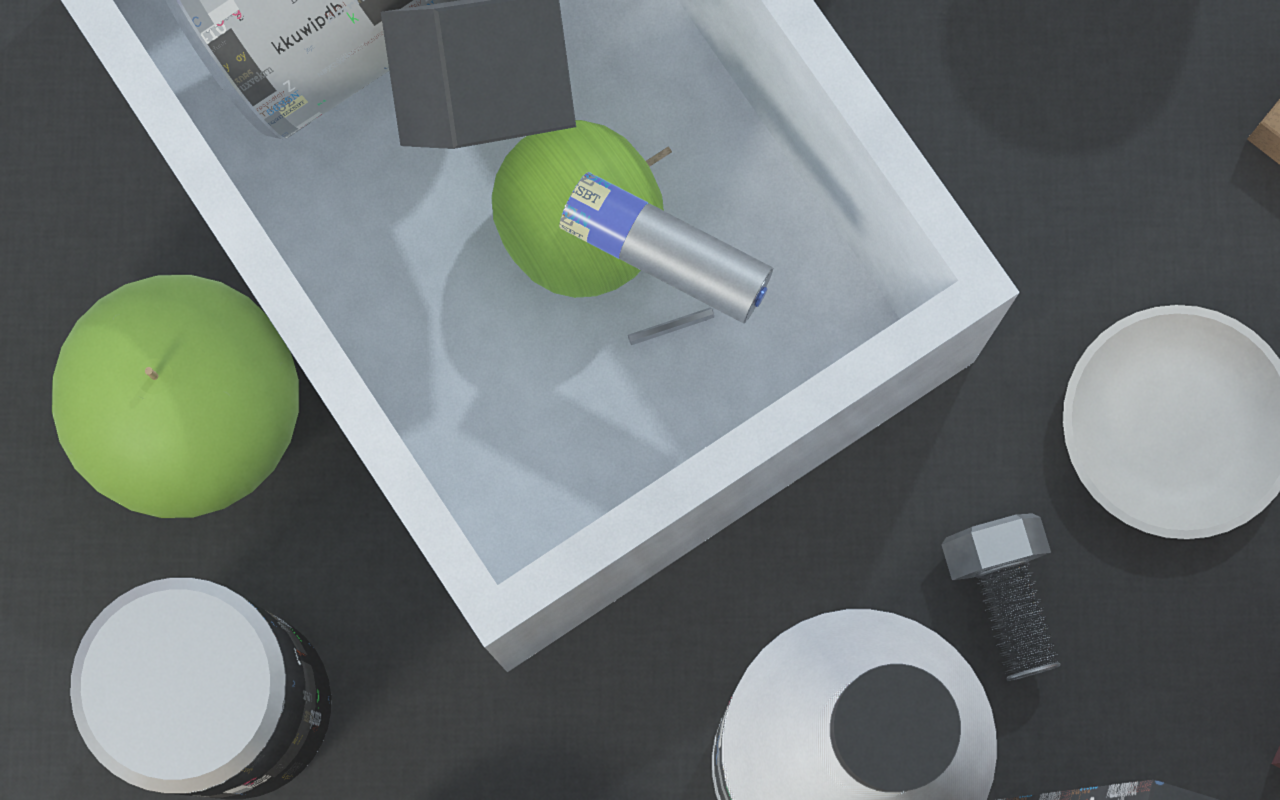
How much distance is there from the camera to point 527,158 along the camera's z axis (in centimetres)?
88.8

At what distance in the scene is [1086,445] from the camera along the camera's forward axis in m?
0.918

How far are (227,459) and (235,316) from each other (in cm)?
4.8

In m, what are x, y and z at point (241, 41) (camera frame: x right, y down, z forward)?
(-0.129, -0.116, 0.843)

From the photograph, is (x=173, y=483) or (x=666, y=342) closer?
(x=173, y=483)

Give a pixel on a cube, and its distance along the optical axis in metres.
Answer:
(478, 71), 0.819 metres

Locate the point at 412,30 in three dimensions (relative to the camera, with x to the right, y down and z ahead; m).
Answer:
(-0.072, -0.118, 0.828)

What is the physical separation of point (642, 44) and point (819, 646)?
315mm

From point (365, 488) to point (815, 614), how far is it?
0.166 meters

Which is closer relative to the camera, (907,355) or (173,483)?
(907,355)

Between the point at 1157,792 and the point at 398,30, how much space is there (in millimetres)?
368

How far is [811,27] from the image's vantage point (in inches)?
32.67

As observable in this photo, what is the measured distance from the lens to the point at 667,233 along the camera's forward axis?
33.63 inches

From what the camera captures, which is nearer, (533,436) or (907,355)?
(907,355)

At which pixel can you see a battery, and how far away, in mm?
(666,247), 853 mm

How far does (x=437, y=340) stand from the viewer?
0.933m

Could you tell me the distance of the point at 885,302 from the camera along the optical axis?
934 millimetres

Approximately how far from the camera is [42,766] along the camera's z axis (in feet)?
2.991

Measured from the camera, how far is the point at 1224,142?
37.24 inches
